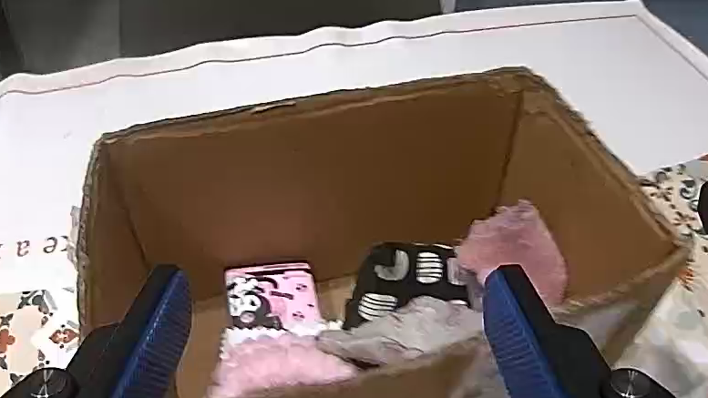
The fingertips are 0.203 metres off the table.
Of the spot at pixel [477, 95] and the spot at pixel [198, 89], the spot at pixel [198, 89] is lower.
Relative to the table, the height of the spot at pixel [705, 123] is 0.000 metres.
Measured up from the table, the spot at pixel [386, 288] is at 0.078 metres.
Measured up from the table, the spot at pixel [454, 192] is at 0.069 metres.
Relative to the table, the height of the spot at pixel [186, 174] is 0.119 metres.
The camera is 0.315 metres above the table.
